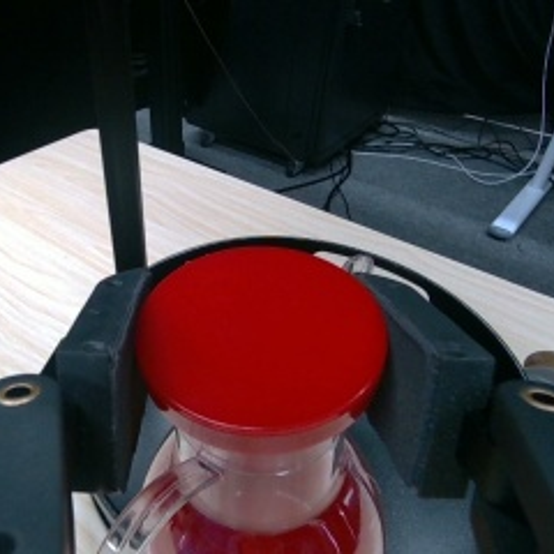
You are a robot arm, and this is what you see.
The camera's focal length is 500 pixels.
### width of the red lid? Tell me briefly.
Close to 4.0 centimeters.

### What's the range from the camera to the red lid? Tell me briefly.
About 8.0 centimeters from the camera.

